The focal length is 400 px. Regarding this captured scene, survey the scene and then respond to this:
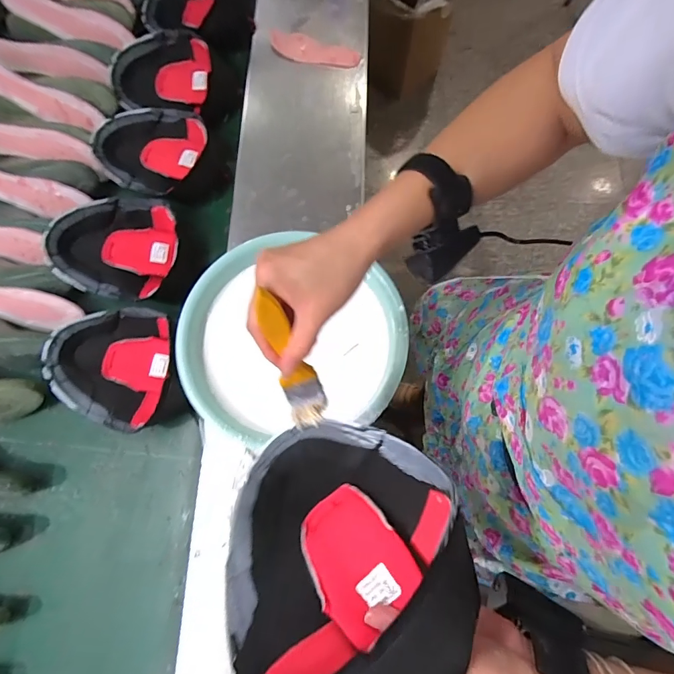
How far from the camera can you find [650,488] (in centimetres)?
18.6

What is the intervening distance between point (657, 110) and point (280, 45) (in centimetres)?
78.2

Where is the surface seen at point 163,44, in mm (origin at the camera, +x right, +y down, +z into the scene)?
(-330, -556, 764)

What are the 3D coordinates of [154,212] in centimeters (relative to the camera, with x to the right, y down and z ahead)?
(-31.2, -21.2, 68.6)

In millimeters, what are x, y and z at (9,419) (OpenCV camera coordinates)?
(-522, 132, 640)

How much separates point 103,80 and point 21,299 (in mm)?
461

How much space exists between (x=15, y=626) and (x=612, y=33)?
94.5 cm

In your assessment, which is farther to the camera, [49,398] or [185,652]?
[49,398]

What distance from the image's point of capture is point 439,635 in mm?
240

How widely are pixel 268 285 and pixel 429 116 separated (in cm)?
175.0

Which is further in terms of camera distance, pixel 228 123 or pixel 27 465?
pixel 228 123

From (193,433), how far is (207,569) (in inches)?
7.76

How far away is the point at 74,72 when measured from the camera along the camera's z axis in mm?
769

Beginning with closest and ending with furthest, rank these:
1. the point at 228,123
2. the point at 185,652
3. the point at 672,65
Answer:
the point at 672,65, the point at 185,652, the point at 228,123

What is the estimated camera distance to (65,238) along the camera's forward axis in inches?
26.53

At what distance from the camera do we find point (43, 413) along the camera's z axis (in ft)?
2.132

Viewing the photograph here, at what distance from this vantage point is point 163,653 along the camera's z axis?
0.570 meters

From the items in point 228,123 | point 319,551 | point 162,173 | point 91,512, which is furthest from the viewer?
point 228,123

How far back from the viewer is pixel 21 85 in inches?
27.88

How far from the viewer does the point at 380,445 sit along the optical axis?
335 mm

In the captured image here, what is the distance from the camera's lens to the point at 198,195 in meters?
0.734

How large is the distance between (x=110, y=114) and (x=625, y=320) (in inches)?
34.93

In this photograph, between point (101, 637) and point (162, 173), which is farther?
point (162, 173)
